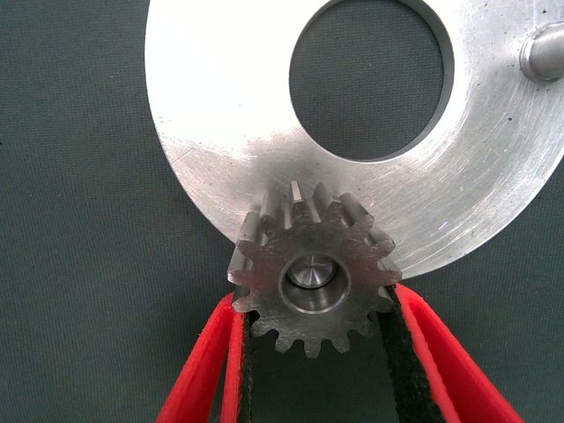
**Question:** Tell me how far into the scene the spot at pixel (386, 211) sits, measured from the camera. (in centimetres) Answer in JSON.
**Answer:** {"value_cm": 11.5}

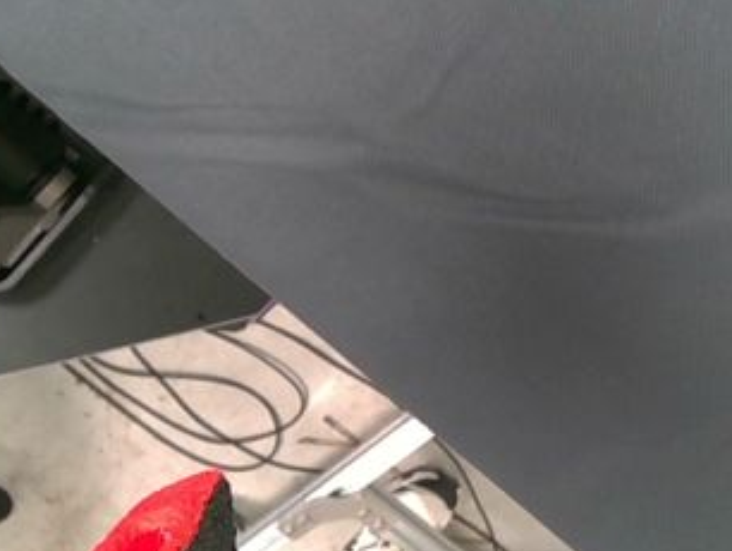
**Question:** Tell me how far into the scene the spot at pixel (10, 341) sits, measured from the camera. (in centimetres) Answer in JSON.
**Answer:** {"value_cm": 105.6}

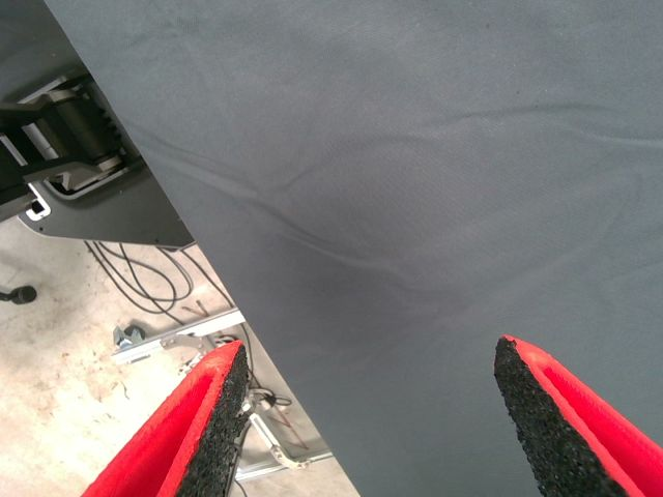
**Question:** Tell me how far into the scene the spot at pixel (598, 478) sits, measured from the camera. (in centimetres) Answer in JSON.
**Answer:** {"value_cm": 6.1}

